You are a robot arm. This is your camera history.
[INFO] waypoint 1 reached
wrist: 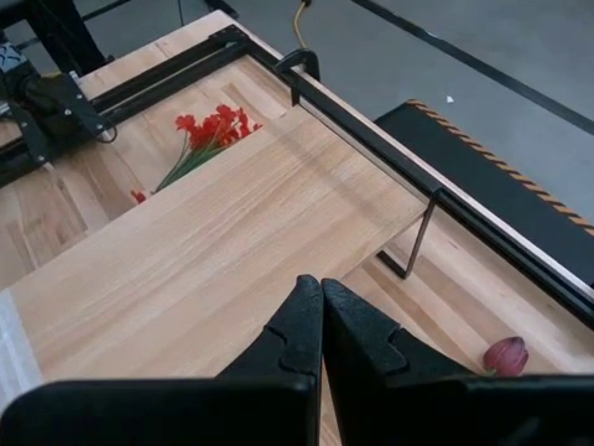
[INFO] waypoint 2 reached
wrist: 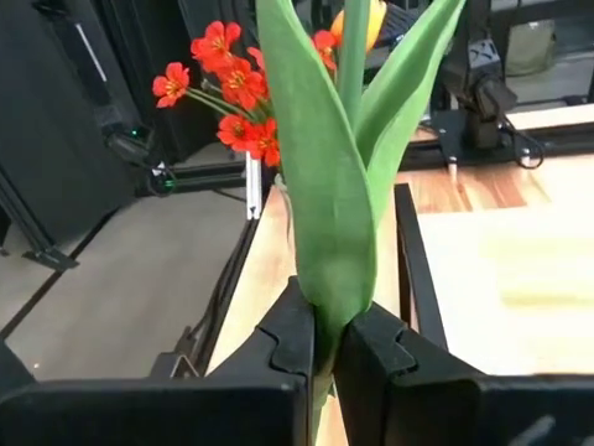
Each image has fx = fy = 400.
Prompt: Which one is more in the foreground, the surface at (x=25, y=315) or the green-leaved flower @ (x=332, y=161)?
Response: green-leaved flower @ (x=332, y=161)

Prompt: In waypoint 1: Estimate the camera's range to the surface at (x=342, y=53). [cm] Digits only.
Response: 220.8

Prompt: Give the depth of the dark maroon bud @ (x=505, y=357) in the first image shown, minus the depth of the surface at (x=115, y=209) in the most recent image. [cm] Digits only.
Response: -205.0

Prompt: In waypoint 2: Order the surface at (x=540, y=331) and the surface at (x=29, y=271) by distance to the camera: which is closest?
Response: surface at (x=540, y=331)

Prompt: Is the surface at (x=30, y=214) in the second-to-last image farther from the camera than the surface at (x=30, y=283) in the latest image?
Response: no

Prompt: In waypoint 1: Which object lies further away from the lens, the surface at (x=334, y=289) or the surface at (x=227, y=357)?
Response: surface at (x=227, y=357)

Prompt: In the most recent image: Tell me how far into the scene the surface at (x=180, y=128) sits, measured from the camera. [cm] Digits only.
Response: 271.6

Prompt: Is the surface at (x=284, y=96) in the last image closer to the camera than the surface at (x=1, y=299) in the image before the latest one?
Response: yes

